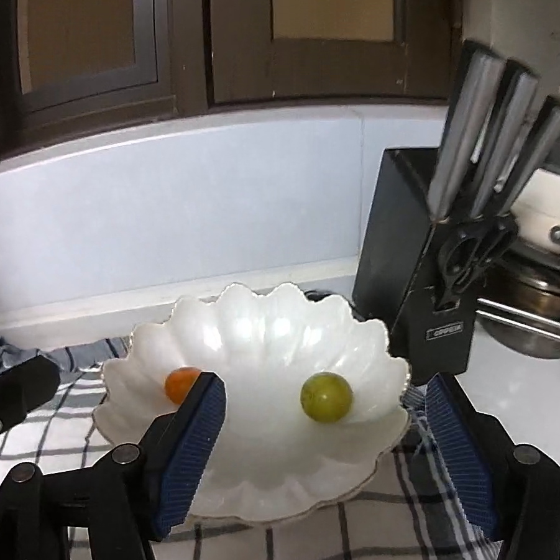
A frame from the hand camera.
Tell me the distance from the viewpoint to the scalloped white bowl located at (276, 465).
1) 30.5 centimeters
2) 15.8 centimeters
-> 1
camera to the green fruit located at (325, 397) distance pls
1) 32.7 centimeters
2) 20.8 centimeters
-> 1
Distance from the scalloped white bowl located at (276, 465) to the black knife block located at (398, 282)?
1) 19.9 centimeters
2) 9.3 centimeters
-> 1
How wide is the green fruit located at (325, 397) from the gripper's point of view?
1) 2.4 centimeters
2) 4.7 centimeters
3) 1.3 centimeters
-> 2
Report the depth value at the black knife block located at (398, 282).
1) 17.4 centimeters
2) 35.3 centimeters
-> 2
